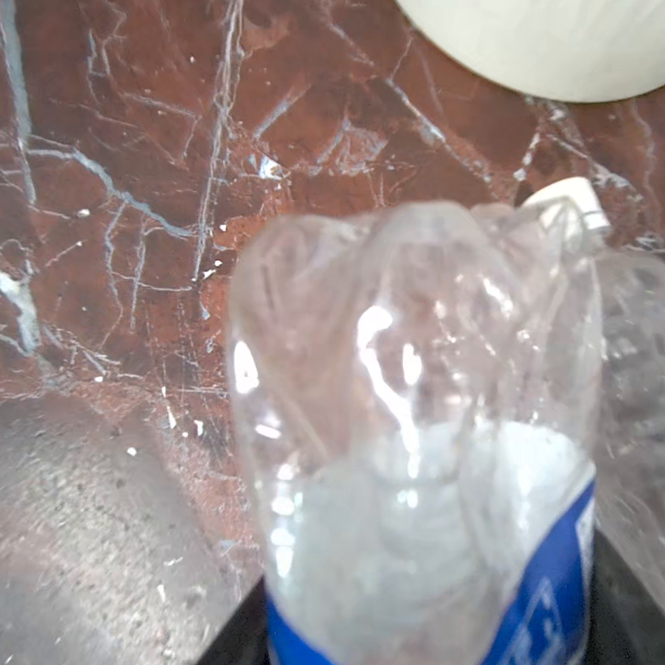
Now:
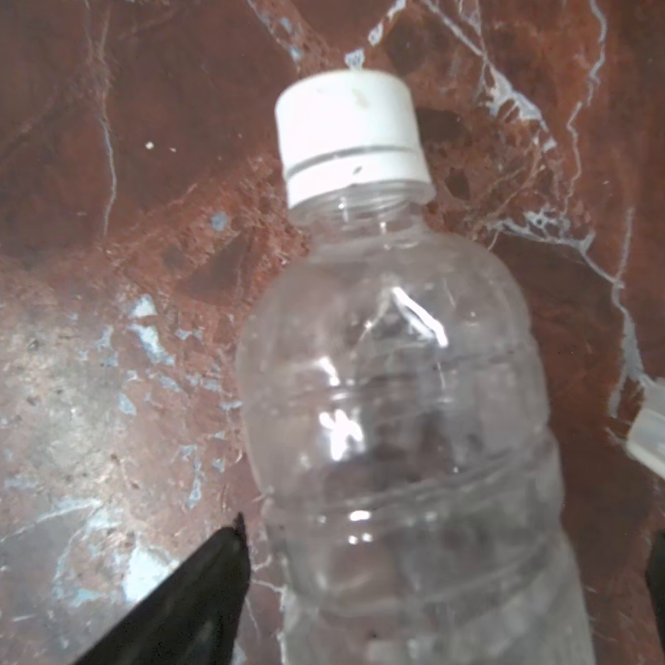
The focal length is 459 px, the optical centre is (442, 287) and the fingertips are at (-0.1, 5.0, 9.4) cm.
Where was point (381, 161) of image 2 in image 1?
[595, 218]
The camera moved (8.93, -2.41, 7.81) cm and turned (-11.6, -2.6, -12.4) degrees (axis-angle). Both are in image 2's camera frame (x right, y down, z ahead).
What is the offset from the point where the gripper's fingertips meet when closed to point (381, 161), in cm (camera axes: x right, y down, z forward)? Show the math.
In image 1: (595, 218)
Lens distortion: small
With the camera's turn undone = (595, 218) rotated by (11.6, 2.6, 12.4) degrees = (649, 157)
Shift in x = 649 - 381 = 268 px
Pixels from centre = 649 - 442 = 207 px
Depth = (focal length × move right - pixels from centre × move ahead) / shift = (459 × 8.93 - 207 × 7.81) / 268 = (4098.87 - 1616.67) / 268 = 2482.2 / 268 = 9.3 cm
Right of the camera = (x - centre x) × depth / focal length = (381 - 442) × 9.3 / 459 = -1.2 cm
Down from the camera = (y - centre y) × depth / focal length = (161 - 287) × 9.3 / 459 = -2.6 cm
From the fingertips = (right, down, depth) - fingertips = (-1.2, -2.6, 9.3) - (-0.1, 5.0, 9.4) = (-1.1, -7.6, -0.1) cm
Between the fingers? no
